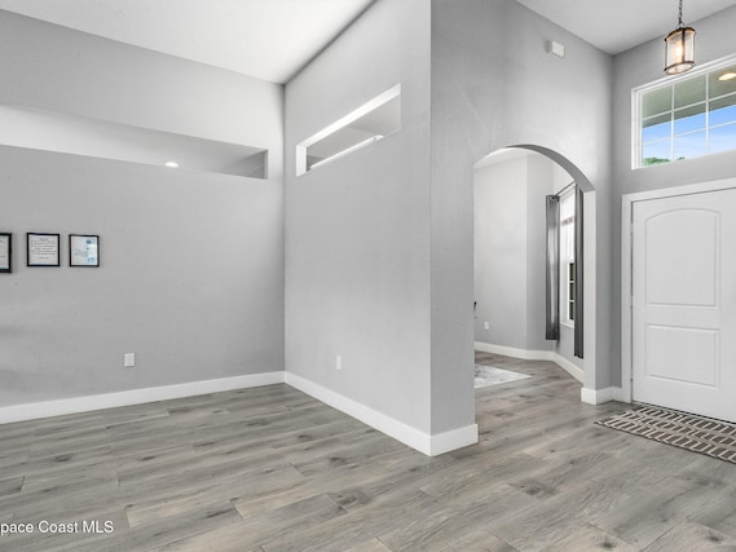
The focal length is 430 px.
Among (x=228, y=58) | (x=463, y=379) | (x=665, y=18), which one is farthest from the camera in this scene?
(x=228, y=58)

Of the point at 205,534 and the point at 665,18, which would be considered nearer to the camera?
the point at 205,534

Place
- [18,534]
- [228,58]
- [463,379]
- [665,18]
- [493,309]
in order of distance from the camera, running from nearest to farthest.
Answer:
[18,534] < [463,379] < [665,18] < [228,58] < [493,309]

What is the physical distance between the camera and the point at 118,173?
4110 mm

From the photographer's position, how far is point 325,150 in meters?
6.97

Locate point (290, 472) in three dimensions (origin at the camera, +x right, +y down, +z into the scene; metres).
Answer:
(-0.51, 1.27, 2.75)

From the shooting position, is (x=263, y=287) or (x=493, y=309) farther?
(x=493, y=309)

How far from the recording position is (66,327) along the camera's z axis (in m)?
3.85

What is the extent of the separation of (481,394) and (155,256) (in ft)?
12.3

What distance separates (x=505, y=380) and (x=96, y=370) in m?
4.51

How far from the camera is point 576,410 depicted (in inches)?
163

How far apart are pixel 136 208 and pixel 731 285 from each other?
544 centimetres

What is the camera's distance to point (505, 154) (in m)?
6.77

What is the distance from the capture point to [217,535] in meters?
2.05

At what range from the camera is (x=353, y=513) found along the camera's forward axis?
228 centimetres

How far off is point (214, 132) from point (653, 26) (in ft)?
14.3

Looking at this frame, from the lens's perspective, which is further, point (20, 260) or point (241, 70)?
point (241, 70)

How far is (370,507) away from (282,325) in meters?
3.05

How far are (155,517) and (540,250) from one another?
6201 mm

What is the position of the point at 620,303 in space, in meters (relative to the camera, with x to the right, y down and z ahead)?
(2.53, 0.27, 4.40)

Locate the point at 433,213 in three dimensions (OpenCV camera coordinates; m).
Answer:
(0.47, -0.44, 3.08)

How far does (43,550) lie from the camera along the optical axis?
193cm

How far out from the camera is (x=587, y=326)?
4406mm
